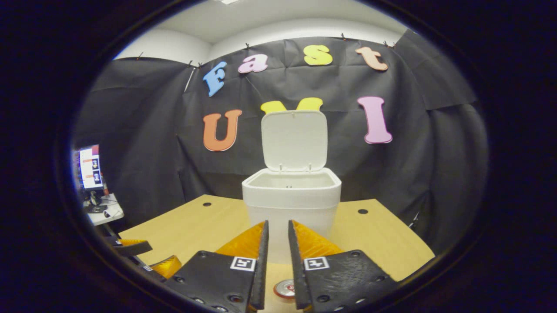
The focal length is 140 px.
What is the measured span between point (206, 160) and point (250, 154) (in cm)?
33.3

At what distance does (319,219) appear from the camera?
9.27 inches

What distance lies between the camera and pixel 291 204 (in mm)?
236

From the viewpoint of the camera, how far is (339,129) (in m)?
0.651

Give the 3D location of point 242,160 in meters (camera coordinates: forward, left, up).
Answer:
(0.796, 0.224, 0.007)

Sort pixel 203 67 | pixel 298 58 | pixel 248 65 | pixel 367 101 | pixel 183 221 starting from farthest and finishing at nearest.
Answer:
pixel 203 67, pixel 248 65, pixel 298 58, pixel 367 101, pixel 183 221

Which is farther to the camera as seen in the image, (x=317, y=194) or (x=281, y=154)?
(x=281, y=154)

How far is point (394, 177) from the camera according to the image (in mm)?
578

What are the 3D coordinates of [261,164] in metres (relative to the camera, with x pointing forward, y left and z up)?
(0.777, 0.107, -0.019)

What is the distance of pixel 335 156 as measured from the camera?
666mm

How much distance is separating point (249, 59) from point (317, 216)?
113.9cm

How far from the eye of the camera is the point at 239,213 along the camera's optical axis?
635 millimetres

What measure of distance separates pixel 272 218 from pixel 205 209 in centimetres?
58.7

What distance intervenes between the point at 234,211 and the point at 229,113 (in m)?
0.675

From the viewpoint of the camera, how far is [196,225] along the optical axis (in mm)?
471

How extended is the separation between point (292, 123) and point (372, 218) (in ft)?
1.860

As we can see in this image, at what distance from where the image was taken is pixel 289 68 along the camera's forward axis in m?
0.692

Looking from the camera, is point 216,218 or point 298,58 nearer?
point 216,218

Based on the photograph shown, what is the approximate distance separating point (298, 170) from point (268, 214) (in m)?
0.200

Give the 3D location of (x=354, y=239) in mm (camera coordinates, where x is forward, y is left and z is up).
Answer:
(366, -262, -314)

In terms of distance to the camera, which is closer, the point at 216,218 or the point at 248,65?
the point at 216,218

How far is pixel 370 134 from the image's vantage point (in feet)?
1.913

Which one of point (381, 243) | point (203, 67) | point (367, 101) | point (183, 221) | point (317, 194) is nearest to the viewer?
point (317, 194)
